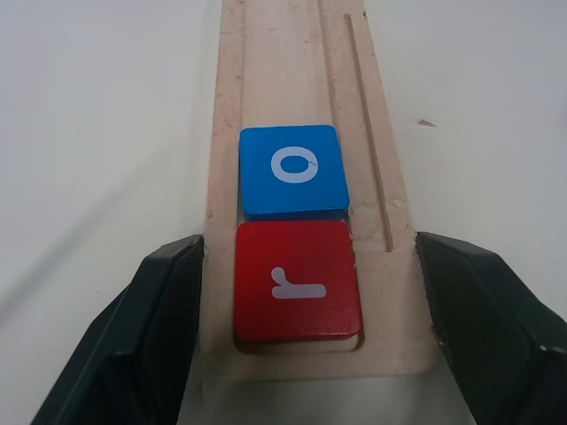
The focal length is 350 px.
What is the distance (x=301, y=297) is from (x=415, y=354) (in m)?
0.03

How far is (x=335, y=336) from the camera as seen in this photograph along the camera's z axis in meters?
0.08

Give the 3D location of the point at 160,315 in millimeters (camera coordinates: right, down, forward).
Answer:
(-23, 19, 67)

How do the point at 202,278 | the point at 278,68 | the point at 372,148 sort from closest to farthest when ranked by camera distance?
1. the point at 202,278
2. the point at 372,148
3. the point at 278,68

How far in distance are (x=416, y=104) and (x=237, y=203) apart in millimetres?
82

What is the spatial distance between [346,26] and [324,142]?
0.199 ft

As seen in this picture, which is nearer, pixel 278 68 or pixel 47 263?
pixel 47 263

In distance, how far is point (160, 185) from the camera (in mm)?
119

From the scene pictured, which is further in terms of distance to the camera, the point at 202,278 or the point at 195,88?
the point at 195,88

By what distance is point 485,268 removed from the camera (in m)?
0.07

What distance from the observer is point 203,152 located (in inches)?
4.97

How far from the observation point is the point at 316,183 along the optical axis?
10.4 cm

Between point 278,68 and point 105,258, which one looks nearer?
point 105,258

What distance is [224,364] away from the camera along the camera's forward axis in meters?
0.08

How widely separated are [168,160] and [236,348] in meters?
0.07

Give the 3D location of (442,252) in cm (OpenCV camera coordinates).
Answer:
(3.9, 0.9, 8.6)

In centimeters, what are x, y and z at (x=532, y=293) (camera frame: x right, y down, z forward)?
(4.6, 1.5, 6.4)

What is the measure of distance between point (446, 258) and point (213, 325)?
0.194ft

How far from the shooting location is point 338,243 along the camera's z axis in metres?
0.10

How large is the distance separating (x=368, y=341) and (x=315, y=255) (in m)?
0.03

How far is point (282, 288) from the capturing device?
0.285 feet

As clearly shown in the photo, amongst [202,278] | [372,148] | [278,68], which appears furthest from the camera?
[278,68]

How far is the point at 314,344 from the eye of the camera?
85mm
